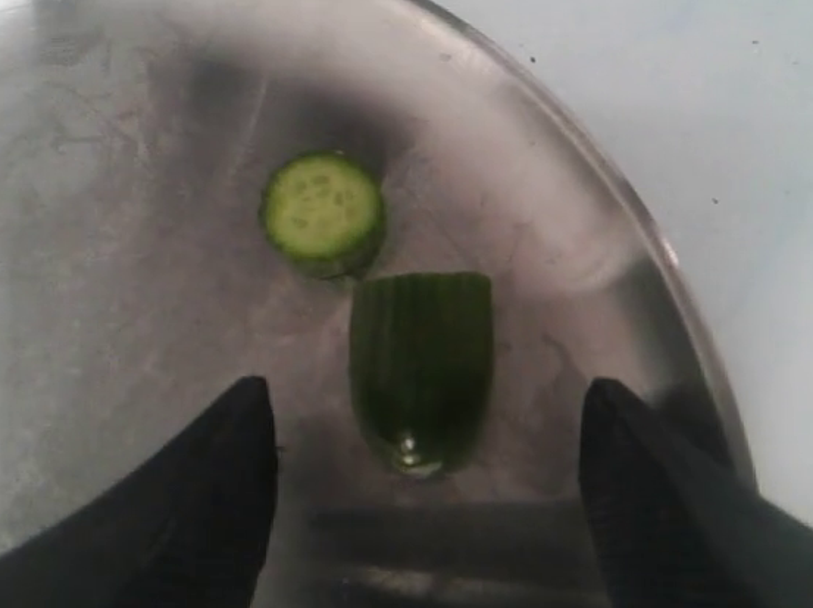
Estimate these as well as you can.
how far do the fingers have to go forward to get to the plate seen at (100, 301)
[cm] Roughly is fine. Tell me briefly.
Approx. 3 centimetres.
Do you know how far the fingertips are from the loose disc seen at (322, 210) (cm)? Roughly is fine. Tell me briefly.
Distance is 4 centimetres.
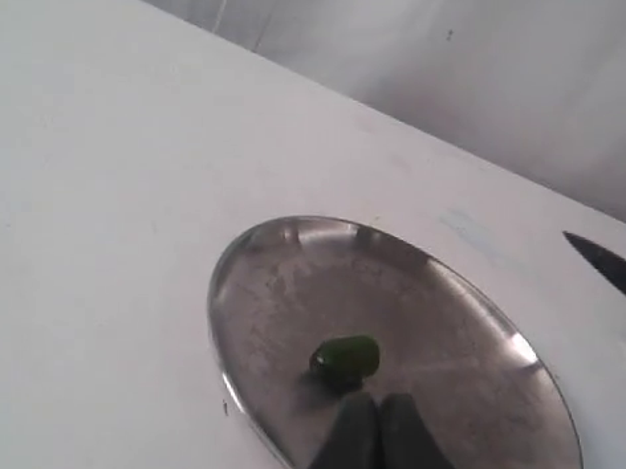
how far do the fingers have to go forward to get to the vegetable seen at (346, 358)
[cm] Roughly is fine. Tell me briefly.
Approx. 21 centimetres.
